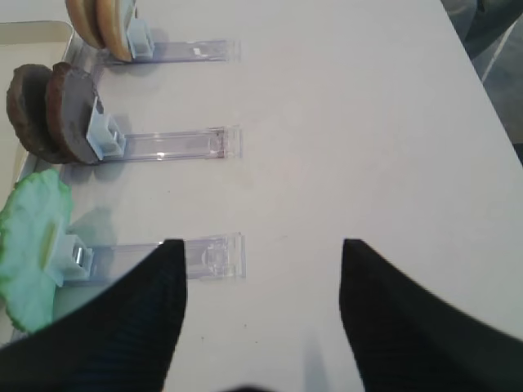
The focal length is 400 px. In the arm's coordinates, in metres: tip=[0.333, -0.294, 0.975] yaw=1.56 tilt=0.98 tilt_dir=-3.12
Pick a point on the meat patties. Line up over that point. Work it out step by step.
Meat patties: pixel (51, 114)
Going straight down, the gripper lands at: (271, 375)
Error right in the picture: about -0.175 m
Error up in the picture: about 0.178 m
Picture right, in the arm's axes = (cos(yaw), sin(yaw)) = (cos(1.56), sin(1.56)) = (0.011, 1.000)
Picture up, in the arm's axes = (-sin(yaw), cos(yaw)) = (-1.000, 0.011)
Move = error right * picture right + error up * picture up = -0.175 * (0.011, 1.000) + 0.178 * (-1.000, 0.011) = (-0.180, -0.173) m
Target = tip + move = (0.333, -0.294) + (-0.180, -0.173) = (0.153, -0.467) m
Distance to move = sqrt((-0.180)^2 + (-0.173)^2) = 0.250 m
Lined up to begin with (within 0.02 m)? 0.250 >= 0.02, so no
